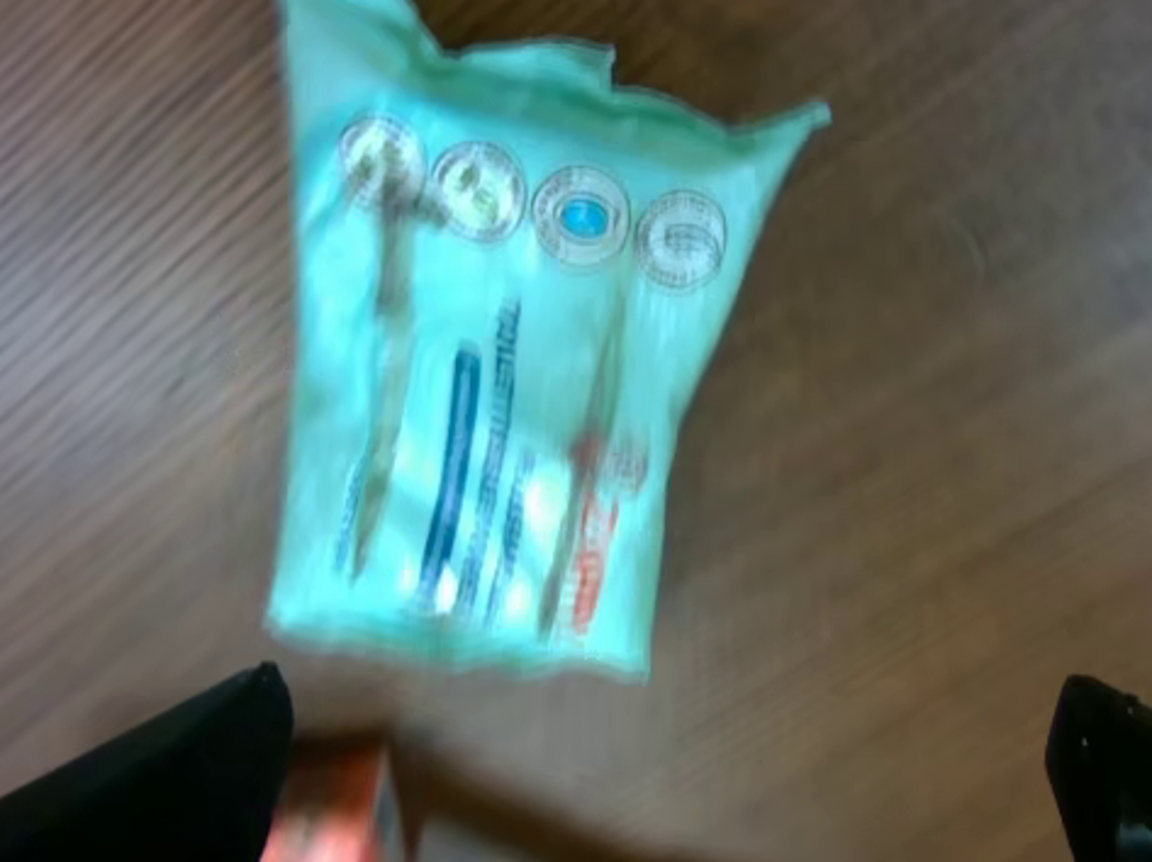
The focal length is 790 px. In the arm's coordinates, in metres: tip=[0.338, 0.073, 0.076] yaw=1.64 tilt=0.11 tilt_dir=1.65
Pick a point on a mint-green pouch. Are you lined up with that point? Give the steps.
Mint-green pouch: pixel (534, 205)
Going straight down, the gripper lands at: (629, 420)
Offset right in the picture ≈ -0.015 m
Offset up in the picture ≈ 0.051 m
Picture right, in the arm's axes = (cos(yaw), sin(yaw)) = (cos(1.64), sin(1.64)) = (-0.069, 0.998)
Picture up, in the arm's axes = (-sin(yaw), cos(yaw)) = (-0.998, -0.069)
Move = offset right × picture right + offset up × picture up = -0.015 × (-0.069, 0.998) + 0.051 × (-0.998, -0.069) = (-0.050, -0.018) m
Target = tip + move = (0.338, 0.073) + (-0.050, -0.018) = (0.288, 0.055) m
Length of the move = √((-0.050)² + (-0.018)²) = 0.053 m
Lined up (within 0.02 m)? 0.053 ≥ 0.02, so no
